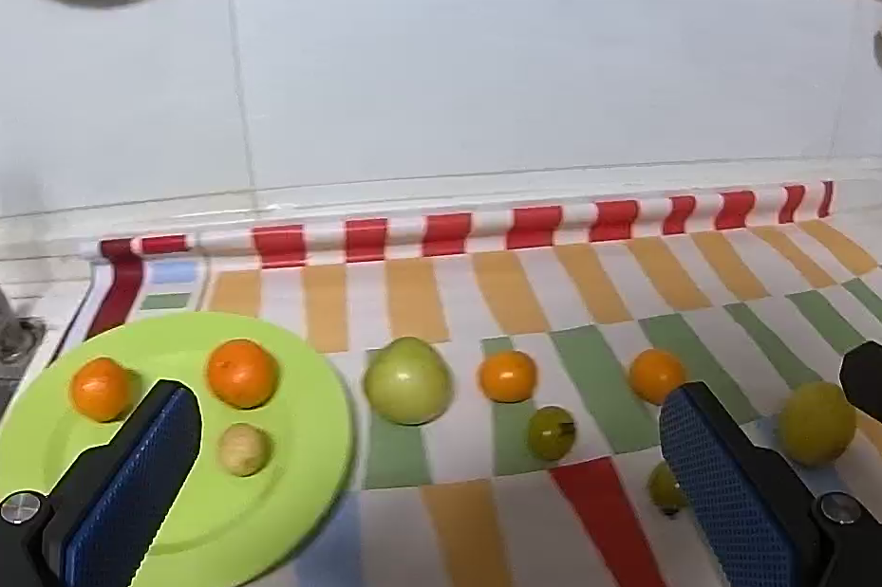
The yellow-green fruit at pixel (817,421) is placed, relative to the small brown fruit at pixel (245,449), to the right in this shot.
camera-frame move from the lime-green plate at pixel (286,528) to the yellow-green fruit at pixel (817,421): 282 millimetres to the right, 34 millimetres up and 16 millimetres forward
The answer for where the green apple is vertically in the image relative to the lime-green plate at pixel (286,528) is up.
For the yellow-green fruit at pixel (817,421) to get to the green apple, it must be dragged across the image to the left.
